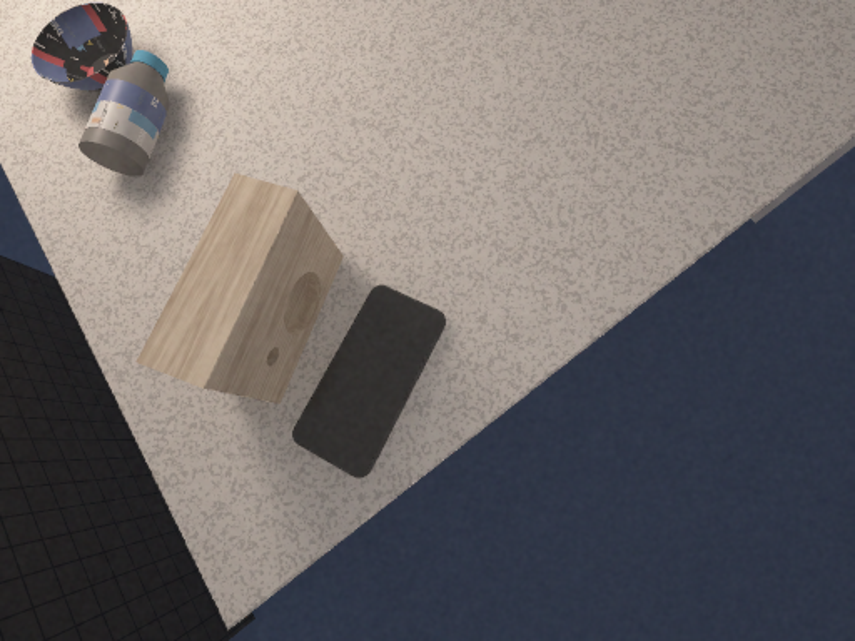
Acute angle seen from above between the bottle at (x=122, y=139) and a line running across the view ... 81°
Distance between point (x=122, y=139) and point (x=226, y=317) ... 25.6cm
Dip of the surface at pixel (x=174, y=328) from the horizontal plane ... 0°
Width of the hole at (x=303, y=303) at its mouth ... 5.1cm
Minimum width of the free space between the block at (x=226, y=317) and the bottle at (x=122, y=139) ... 16.7cm
